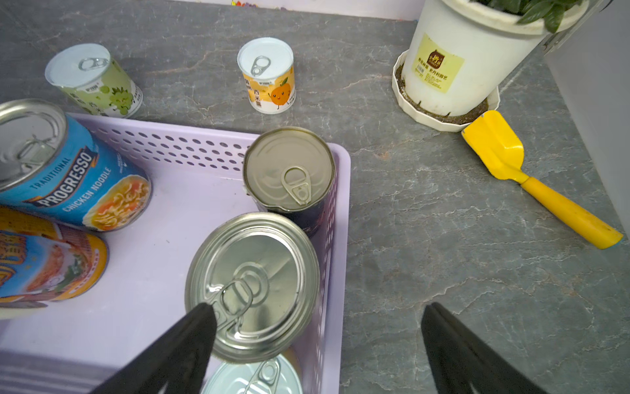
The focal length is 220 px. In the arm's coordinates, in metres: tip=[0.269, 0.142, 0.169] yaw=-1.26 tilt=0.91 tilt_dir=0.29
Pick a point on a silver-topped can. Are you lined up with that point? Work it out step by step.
Silver-topped can: at (254, 267)
Where the gripper would land, going straight down: (315, 314)
Error right in the picture: about -0.041 m
Error up in the picture: about 0.026 m
Picture right, in the arm's axes = (cos(yaw), sin(yaw)) = (cos(-1.26), sin(-1.26)) = (0.306, -0.952)
Picture up, in the arm's axes = (-sin(yaw), cos(yaw)) = (0.952, 0.306)
Move = error right * picture right + error up * picture up = -0.041 * (0.306, -0.952) + 0.026 * (0.952, 0.306) = (0.012, 0.047) m
Target = tip + move = (0.269, 0.142) + (0.012, 0.047) = (0.281, 0.189) m
Length of the move = sqrt(0.012^2 + 0.047^2) = 0.049 m
Lined up (within 0.02 m)? 0.049 >= 0.02, so no
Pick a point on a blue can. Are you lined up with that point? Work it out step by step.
Blue can: at (69, 179)
Where the gripper would land, going straight down: (315, 314)
Error right in the picture: about -0.215 m
Error up in the picture: about 0.094 m
Picture right, in the arm's axes = (cos(yaw), sin(yaw)) = (cos(-1.26), sin(-1.26)) = (0.306, -0.952)
Picture up, in the arm's axes = (-sin(yaw), cos(yaw)) = (0.952, 0.306)
Move = error right * picture right + error up * picture up = -0.215 * (0.306, -0.952) + 0.094 * (0.952, 0.306) = (0.024, 0.233) m
Target = tip + move = (0.269, 0.142) + (0.024, 0.233) = (0.293, 0.375) m
Length of the move = sqrt(0.024^2 + 0.233^2) = 0.234 m
Lined up (within 0.02 m)? 0.234 >= 0.02, so no
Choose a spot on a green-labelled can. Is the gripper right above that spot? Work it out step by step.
Green-labelled can: at (84, 70)
Where the gripper would land, going straight down: (315, 314)
Error right in the picture: about -0.295 m
Error up in the picture: about 0.251 m
Picture right, in the arm's axes = (cos(yaw), sin(yaw)) = (cos(-1.26), sin(-1.26)) = (0.306, -0.952)
Picture up, in the arm's axes = (-sin(yaw), cos(yaw)) = (0.952, 0.306)
Move = error right * picture right + error up * picture up = -0.295 * (0.306, -0.952) + 0.251 * (0.952, 0.306) = (0.149, 0.358) m
Target = tip + move = (0.269, 0.142) + (0.149, 0.358) = (0.418, 0.500) m
Length of the move = sqrt(0.149^2 + 0.358^2) = 0.388 m
Lined up (within 0.02 m)? 0.388 >= 0.02, so no
